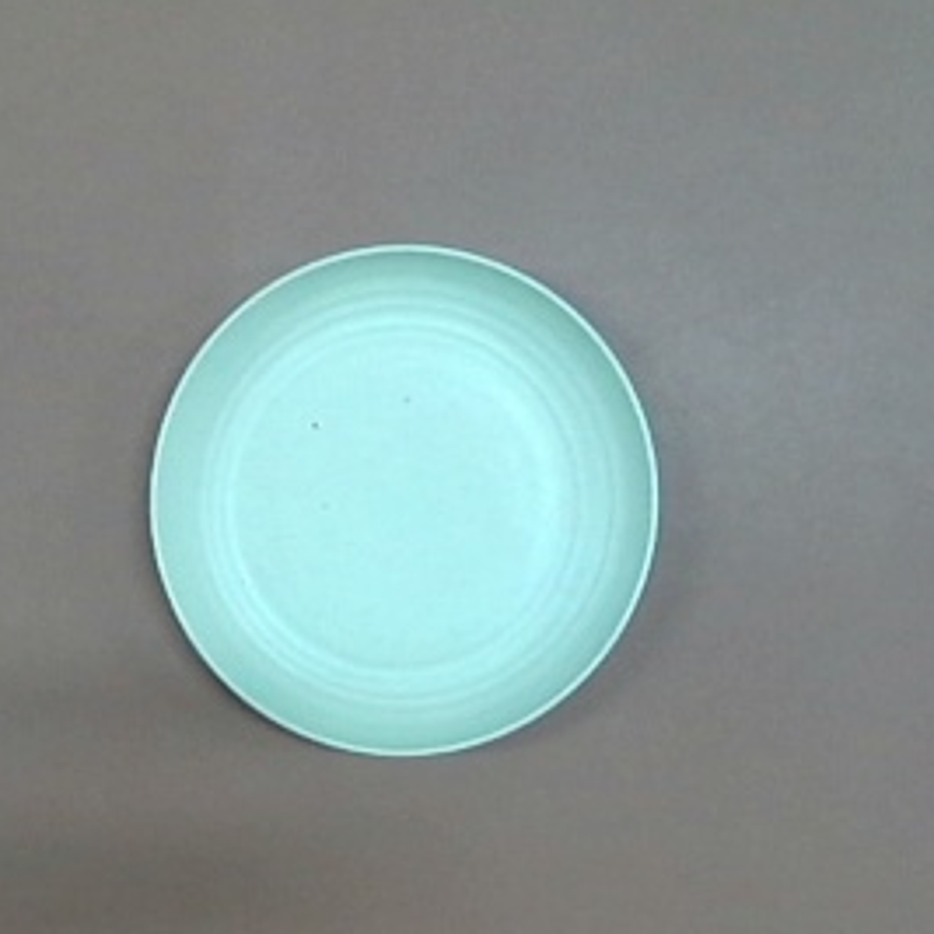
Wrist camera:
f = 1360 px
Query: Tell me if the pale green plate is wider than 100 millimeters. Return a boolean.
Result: true
